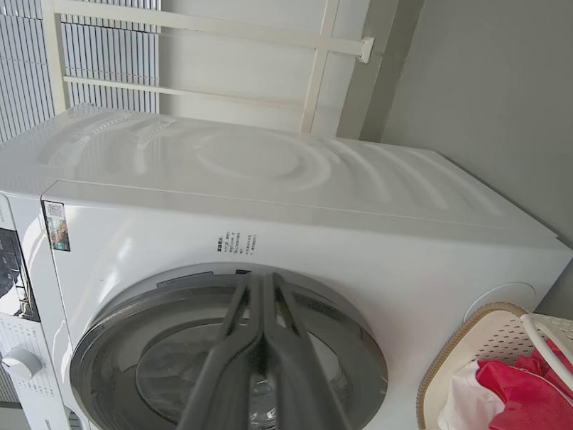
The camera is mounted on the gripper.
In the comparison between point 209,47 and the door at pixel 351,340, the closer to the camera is the door at pixel 351,340.
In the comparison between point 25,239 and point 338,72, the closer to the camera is point 25,239.
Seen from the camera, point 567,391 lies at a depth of 417mm.
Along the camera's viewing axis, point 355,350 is 469mm out.
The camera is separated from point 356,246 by 438mm.
